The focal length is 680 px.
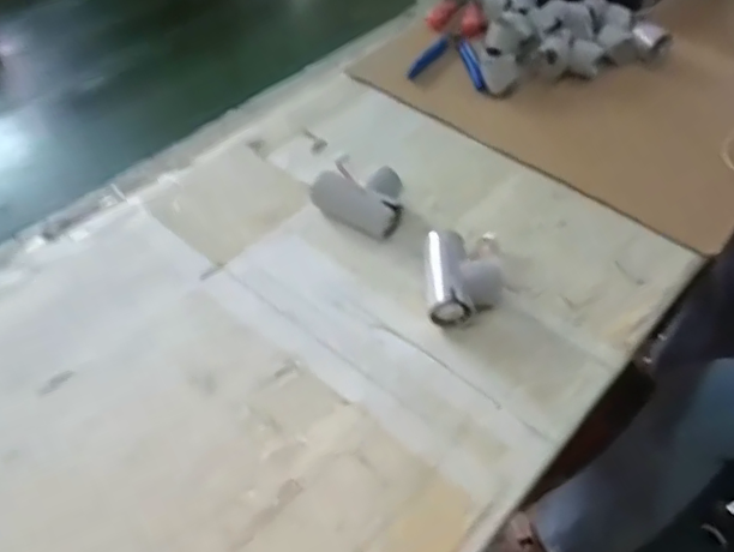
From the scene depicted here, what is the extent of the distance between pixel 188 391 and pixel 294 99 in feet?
1.14

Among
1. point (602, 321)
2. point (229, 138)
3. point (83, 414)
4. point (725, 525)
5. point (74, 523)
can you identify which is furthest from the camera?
point (725, 525)

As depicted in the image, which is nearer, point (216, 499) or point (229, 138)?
point (216, 499)

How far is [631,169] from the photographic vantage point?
657 millimetres

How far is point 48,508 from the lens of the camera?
1.394 ft

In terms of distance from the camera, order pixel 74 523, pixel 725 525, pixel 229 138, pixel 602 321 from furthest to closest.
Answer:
pixel 725 525
pixel 229 138
pixel 602 321
pixel 74 523

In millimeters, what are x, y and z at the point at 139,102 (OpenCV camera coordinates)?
(-350, -267, 1069)

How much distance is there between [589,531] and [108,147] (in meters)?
0.93

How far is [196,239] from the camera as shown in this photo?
0.57m

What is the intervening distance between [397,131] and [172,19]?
1.947 ft

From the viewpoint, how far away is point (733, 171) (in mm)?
643

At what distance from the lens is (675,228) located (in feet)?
1.97

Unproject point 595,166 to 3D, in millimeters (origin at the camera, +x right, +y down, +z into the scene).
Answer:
(225, -108, 663)

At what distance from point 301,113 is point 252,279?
0.21 m

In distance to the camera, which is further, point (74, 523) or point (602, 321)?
point (602, 321)

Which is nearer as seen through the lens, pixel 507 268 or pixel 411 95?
pixel 507 268

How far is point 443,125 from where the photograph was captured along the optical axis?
2.214ft

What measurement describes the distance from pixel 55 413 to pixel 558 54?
0.59 metres

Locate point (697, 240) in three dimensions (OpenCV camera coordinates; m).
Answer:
(0.289, -0.031, 0.584)

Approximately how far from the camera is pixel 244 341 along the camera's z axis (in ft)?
1.66

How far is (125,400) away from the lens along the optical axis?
475 mm

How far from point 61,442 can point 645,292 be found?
1.472 feet

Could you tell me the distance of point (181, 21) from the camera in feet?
3.59
